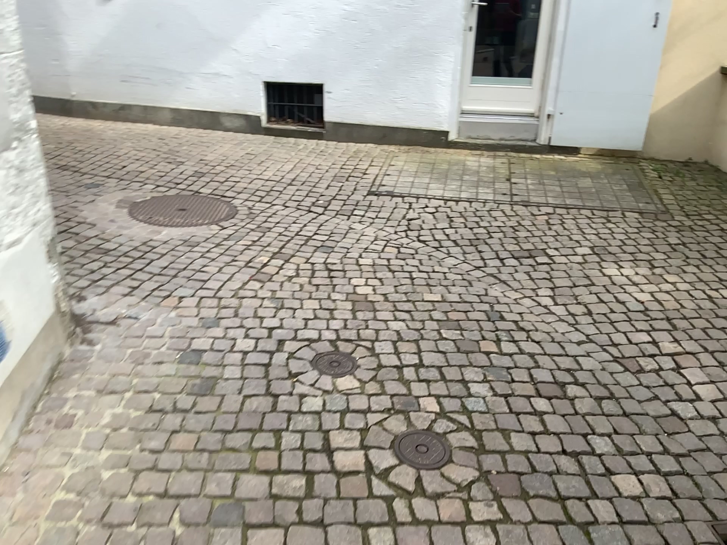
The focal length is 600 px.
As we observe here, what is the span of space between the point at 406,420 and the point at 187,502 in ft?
2.66

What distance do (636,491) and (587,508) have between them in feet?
0.68

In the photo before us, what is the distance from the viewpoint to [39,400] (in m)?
2.19

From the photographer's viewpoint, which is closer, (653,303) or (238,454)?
(238,454)

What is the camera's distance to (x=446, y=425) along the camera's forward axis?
2.19m

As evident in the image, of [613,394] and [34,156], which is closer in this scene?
[34,156]

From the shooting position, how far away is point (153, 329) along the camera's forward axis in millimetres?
2707

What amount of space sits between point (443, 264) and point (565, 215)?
50.3 inches

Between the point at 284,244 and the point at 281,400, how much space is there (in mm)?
1612

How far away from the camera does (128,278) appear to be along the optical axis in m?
3.17

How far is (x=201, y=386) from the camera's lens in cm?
234

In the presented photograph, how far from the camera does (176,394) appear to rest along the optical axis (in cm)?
228

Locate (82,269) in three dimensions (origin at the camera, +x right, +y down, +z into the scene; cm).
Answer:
(-147, -2, 323)

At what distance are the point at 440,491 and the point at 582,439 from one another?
61 centimetres

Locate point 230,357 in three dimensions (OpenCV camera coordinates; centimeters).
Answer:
(-53, 36, 253)

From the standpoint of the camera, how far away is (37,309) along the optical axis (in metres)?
2.22

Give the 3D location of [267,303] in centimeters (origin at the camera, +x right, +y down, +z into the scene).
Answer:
(-45, 15, 299)

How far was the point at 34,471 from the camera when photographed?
189cm

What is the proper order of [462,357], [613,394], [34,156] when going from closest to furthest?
[34,156] → [613,394] → [462,357]

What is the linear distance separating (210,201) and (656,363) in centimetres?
317

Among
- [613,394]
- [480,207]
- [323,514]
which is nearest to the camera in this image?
[323,514]

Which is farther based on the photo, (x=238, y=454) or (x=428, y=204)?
(x=428, y=204)

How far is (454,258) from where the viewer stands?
12.0ft
